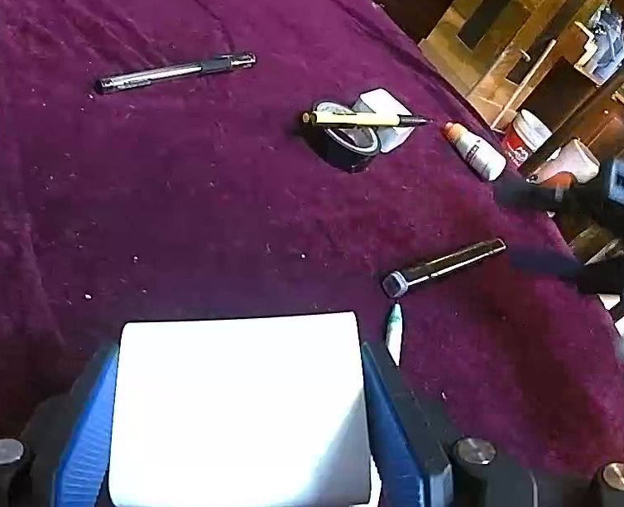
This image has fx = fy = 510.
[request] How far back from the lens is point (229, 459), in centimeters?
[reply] It's 10.3 cm away.
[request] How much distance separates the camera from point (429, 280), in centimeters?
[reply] The camera is 31.6 cm from point (429, 280).
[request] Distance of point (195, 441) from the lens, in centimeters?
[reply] Around 10.4 cm.
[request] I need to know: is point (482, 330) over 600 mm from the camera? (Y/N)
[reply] N
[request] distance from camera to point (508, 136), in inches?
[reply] Looks like 99.2 in.
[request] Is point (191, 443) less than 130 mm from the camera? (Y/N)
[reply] Y
